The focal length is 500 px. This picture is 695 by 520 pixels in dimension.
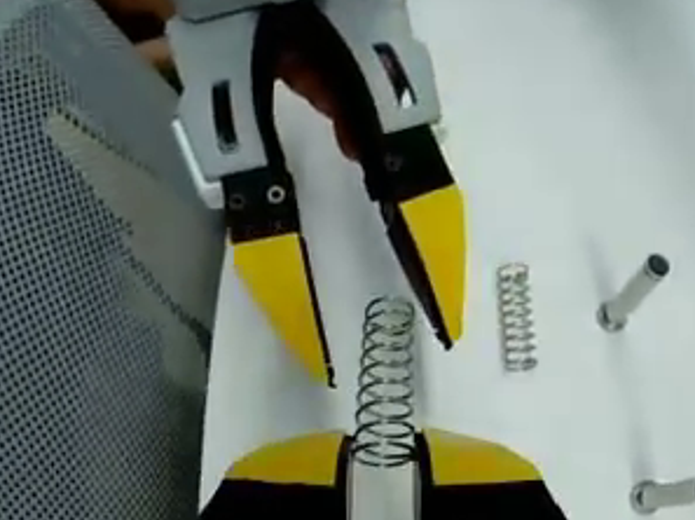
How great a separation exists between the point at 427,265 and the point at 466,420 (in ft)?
0.33

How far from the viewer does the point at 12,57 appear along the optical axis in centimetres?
17.0

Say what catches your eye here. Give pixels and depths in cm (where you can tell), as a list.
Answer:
- pin [632,289]: 19.3 cm
- spring [387,364]

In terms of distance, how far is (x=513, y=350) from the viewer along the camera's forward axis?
227 millimetres

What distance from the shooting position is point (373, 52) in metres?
0.15

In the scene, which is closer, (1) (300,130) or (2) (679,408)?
(2) (679,408)

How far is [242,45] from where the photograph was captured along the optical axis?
0.15m

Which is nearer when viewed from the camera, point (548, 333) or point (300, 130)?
point (548, 333)

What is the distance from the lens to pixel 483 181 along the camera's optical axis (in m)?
0.28

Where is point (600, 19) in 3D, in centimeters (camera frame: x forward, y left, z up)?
(35.1, -21.7, 20.4)

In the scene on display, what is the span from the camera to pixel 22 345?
0.18 m

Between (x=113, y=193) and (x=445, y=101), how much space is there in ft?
0.70

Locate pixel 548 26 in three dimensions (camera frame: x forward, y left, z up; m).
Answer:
(0.348, -0.164, 0.188)

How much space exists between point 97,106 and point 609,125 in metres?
0.31

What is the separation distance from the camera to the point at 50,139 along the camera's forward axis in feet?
0.65

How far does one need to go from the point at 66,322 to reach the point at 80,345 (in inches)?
0.54

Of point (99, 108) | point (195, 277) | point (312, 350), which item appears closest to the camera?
point (312, 350)

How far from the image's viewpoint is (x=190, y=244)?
303mm
